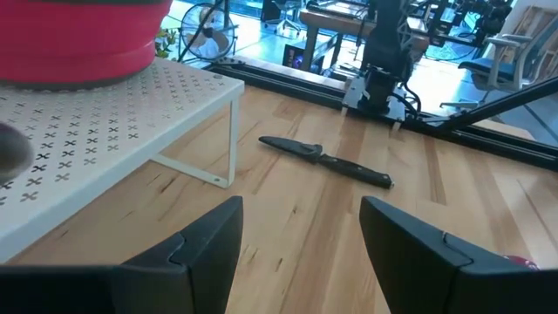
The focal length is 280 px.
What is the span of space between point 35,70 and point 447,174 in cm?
51.6

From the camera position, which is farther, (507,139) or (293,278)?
(507,139)

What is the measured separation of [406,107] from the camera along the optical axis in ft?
1.899

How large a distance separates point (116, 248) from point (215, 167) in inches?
6.09

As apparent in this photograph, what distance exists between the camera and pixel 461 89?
2.762 meters

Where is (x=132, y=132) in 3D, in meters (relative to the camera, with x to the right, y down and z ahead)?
(-0.097, -0.018, 0.183)

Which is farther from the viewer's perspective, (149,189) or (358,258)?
(149,189)

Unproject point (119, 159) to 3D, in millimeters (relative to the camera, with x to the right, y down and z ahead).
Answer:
(-92, 0, 160)

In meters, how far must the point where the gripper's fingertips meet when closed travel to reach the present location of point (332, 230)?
0.226

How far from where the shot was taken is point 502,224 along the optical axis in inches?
14.66

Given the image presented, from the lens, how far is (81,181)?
14.2 centimetres

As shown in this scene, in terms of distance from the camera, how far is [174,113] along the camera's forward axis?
0.692ft

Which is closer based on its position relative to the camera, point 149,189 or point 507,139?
point 149,189

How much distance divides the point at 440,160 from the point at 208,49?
292.4 centimetres

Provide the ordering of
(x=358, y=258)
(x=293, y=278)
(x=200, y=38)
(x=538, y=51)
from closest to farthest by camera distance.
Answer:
(x=293, y=278), (x=358, y=258), (x=538, y=51), (x=200, y=38)

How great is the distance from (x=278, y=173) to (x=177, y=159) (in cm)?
14.0

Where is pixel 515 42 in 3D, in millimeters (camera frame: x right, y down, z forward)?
(2013, -1007, 2396)

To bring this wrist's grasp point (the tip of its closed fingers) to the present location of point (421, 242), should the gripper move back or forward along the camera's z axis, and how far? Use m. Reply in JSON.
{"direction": "back", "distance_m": 0.041}

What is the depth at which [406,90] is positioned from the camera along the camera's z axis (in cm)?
57.6

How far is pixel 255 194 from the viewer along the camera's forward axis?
1.157ft

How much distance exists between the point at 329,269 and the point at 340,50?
2.849 m

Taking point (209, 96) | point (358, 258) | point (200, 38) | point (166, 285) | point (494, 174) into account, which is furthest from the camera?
point (200, 38)

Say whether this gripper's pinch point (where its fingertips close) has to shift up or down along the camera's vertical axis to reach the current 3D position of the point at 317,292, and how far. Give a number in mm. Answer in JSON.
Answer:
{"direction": "down", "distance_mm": 103}

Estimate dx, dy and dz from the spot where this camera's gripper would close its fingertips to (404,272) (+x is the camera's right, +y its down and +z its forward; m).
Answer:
(0.023, 0.012, -0.033)

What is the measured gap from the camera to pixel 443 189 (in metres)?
0.417

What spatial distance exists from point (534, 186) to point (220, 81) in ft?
1.732

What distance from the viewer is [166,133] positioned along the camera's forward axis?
0.193 m
